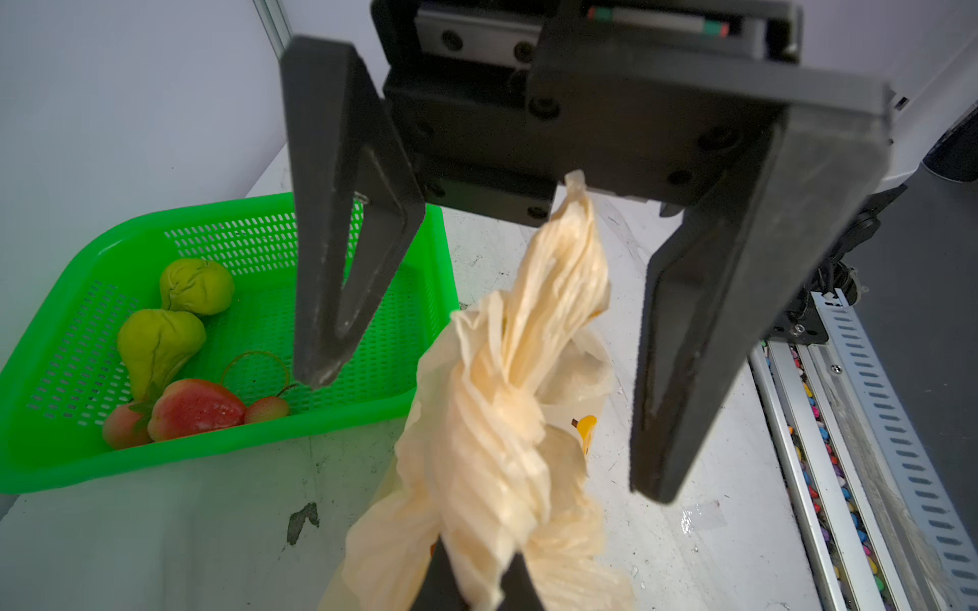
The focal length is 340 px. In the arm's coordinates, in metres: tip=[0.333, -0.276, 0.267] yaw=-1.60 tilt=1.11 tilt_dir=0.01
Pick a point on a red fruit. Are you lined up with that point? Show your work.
Red fruit: at (198, 406)
Spot straight below the gripper: (495, 550)
Offset right in the picture ~ -0.268 m
Offset up in the picture ~ 0.101 m
Picture right, in the arm's axes = (cos(yaw), sin(yaw)) = (cos(-1.60), sin(-1.60)) = (-0.029, -1.000)
Picture up, in the arm's axes = (-sin(yaw), cos(yaw)) = (1.000, -0.029)
Move = offset right * picture right + offset up * picture up = -0.268 * (-0.029, -1.000) + 0.101 * (1.000, -0.029) = (0.109, 0.265) m
New position = tip + move = (0.333, -0.276) + (0.109, 0.265) = (0.442, -0.011) m
Length of the move = sqrt(0.109**2 + 0.265**2) = 0.287 m
Lined up (within 0.02 m)? 0.287 >= 0.02, so no
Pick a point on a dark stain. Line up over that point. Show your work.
Dark stain: at (307, 514)
Spot straight below the gripper: (495, 550)
Offset right in the picture ~ -0.169 m
Offset up in the picture ~ 0.026 m
Picture right, in the arm's axes = (cos(yaw), sin(yaw)) = (cos(-1.60), sin(-1.60)) = (-0.029, -1.000)
Picture up, in the arm's axes = (-sin(yaw), cos(yaw)) = (1.000, -0.029)
Move = offset right * picture right + offset up * picture up = -0.169 * (-0.029, -1.000) + 0.026 * (1.000, -0.029) = (0.031, 0.168) m
New position = tip + move = (0.333, -0.276) + (0.031, 0.168) = (0.364, -0.108) m
Length of the move = sqrt(0.031**2 + 0.168**2) = 0.171 m
Lined up before moving (within 0.02 m)? 0.171 >= 0.02, so no
